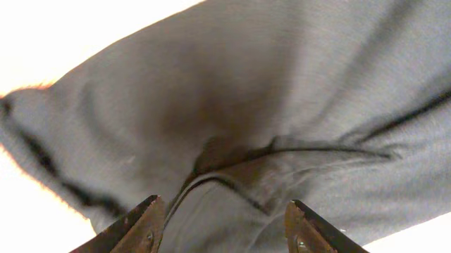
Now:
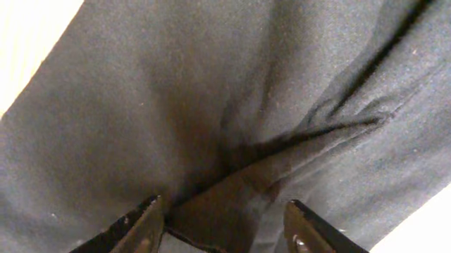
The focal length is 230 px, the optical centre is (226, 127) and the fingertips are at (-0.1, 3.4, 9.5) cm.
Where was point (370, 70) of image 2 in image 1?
[400, 121]
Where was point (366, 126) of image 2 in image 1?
[382, 157]
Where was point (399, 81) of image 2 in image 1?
[417, 137]
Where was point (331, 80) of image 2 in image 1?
[369, 118]
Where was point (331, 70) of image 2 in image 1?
[371, 112]
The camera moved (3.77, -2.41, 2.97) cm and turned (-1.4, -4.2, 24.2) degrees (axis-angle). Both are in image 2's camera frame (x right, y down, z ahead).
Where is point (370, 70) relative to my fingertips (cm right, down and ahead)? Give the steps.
Same point in image 1: (400, 121)
Lens distortion: small
Without the rotation = (400, 121) rotated by (1.4, 4.2, -24.2) degrees = (408, 36)
Shift in x = 408 - 370 = 38 px
Pixels from centre = 408 - 226 = 182 px
Depth = (focal length * move right - pixels from centre * move ahead) / shift = (230 * 3.77 - 182 * 2.97) / 38 = (867.1 - 540.54) / 38 = 326.56 / 38 = 8.6 cm
Right of the camera = (x - centre x) * depth / focal length = (370 - 226) * 8.6 / 230 = 5.4 cm
Down from the camera = (y - centre y) * depth / focal length = (70 - 127) * 8.6 / 230 = -2.1 cm
From the fingertips = (right, down, depth) - fingertips = (5.4, -2.1, 8.6) - (-0.1, 3.4, 9.5) = (5.5, -5.5, -0.9) cm
If I closed now, would that point be between the fingertips? no
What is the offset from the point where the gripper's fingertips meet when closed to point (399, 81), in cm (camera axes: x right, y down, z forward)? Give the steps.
Same point in image 1: (417, 137)
Lens distortion: small
Without the rotation = (417, 137) rotated by (1.4, 4.2, -24.2) degrees = (433, 44)
Shift in y = 44 - 81 = -37 px
Pixels from centre = 44 - 127 = -83 px
Depth = (focal length * move down - pixels from centre * move ahead) / shift = (230 * (-2.41) - (-83) * 2.97) / (-37) = (-554.3 - (-246.51)) / (-37) = -307.79 / (-37) = 8.3 cm
Right of the camera: about 6.4 cm
Down from the camera: about -1.7 cm
From the fingertips = (right, down, depth) - fingertips = (6.4, -1.7, 8.3) - (-0.1, 3.4, 9.5) = (6.5, -5.1, -1.2) cm
If I closed now, would that point be between the fingertips? no
